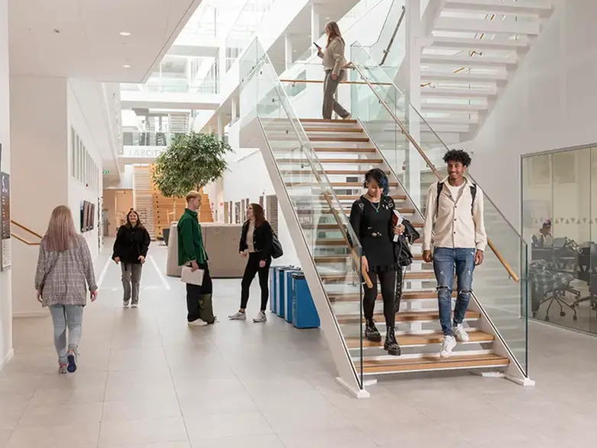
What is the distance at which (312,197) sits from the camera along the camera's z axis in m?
7.99

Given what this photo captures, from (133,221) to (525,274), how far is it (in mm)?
7059

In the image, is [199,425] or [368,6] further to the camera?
[368,6]

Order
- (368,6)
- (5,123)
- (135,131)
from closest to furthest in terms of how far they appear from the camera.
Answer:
(5,123) → (368,6) → (135,131)

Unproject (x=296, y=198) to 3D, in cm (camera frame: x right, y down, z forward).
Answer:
(-2, -31, 867)

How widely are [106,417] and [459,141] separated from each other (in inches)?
334

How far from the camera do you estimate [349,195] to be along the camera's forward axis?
31.0 ft

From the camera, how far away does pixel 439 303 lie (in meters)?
6.59

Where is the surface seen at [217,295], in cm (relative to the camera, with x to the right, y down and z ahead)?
(-154, 135, 1334)

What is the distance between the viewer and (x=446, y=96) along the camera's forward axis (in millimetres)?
11038

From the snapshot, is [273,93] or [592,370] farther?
[273,93]

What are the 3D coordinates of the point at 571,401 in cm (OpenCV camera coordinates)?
(227, 148, 585)

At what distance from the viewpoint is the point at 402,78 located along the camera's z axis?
10041mm

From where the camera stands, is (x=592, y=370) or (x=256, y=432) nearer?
(x=256, y=432)

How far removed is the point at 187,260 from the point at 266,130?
267cm

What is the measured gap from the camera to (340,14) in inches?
796

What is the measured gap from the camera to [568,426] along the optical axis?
514 centimetres

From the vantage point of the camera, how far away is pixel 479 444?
4.72m

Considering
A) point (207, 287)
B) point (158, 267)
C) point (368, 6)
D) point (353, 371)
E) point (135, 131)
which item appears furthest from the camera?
point (135, 131)

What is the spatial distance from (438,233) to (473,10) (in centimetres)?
453

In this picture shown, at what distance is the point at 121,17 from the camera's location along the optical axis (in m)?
8.60

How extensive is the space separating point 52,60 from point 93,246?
37.7 feet

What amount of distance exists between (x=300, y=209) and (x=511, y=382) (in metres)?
3.21
